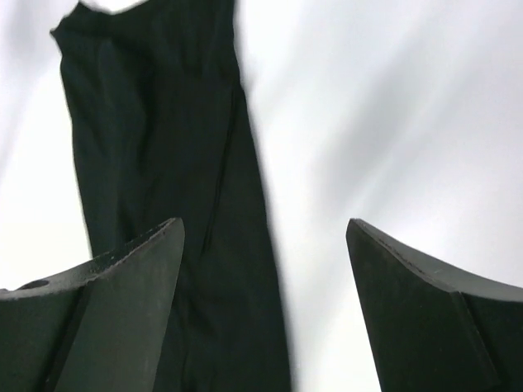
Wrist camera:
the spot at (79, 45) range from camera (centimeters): 38.1
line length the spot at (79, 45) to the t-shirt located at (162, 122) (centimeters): 15.1
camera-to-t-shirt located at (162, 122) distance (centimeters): 35.9
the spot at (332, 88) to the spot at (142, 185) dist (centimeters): 23.9
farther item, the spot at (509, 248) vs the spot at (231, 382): spot at (231, 382)
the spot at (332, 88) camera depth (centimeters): 30.9
